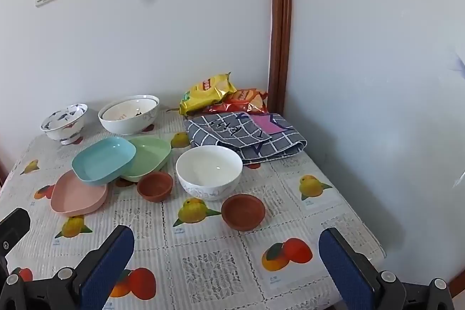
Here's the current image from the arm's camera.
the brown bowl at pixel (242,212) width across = 7.2 centimeters.
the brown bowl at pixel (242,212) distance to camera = 36.1 centimeters.
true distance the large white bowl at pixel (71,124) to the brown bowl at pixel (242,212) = 54.4 centimeters.
